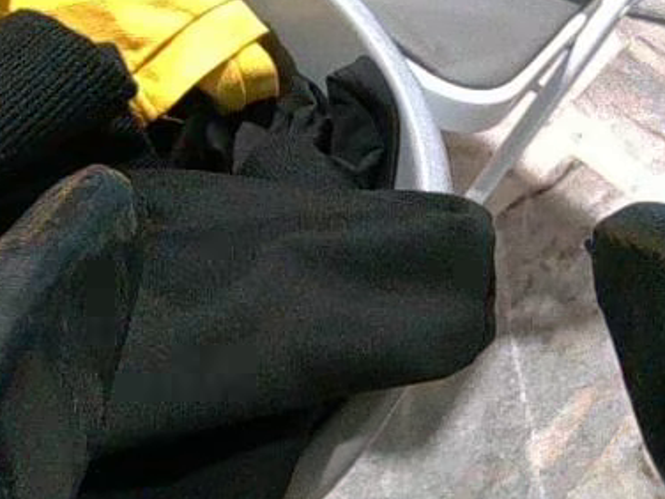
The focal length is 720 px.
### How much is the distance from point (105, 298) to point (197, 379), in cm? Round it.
Looks like 7 cm.

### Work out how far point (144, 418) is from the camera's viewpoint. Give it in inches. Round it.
I'd say 6 in.

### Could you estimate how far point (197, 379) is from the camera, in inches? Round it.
Roughly 6 in from the viewpoint.

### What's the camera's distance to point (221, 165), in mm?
It's roughly 313 mm from the lens.

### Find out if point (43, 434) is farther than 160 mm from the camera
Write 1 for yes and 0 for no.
0

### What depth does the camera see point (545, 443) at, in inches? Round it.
I'd estimate 36 in.

